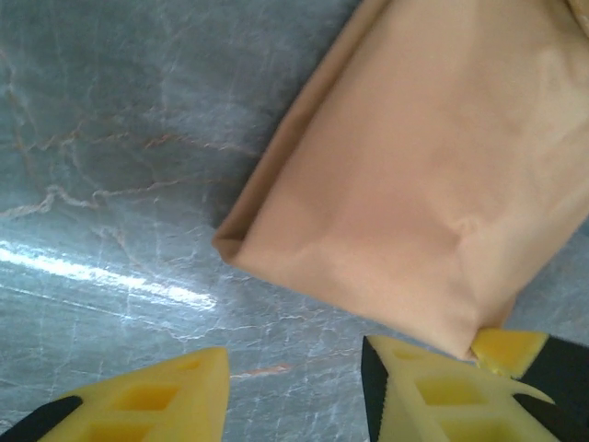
closer: pixel (235, 374) or pixel (266, 102) = pixel (266, 102)
3D dist pixel (67, 174) to pixel (266, 102) (millimeters) = 67
depth to pixel (494, 92) (millimeters) = 168
est. distance pixel (359, 274) to pixel (494, 92) (millimeters) = 106
pixel (67, 174) distance from lens (millimeters) = 107
straight-line distance pixel (31, 273) to pixel (406, 368) (millimeters) = 114
shallower of pixel (359, 274) and pixel (31, 273) = pixel (31, 273)
distance camera to pixel (406, 368) (millimeters) = 73
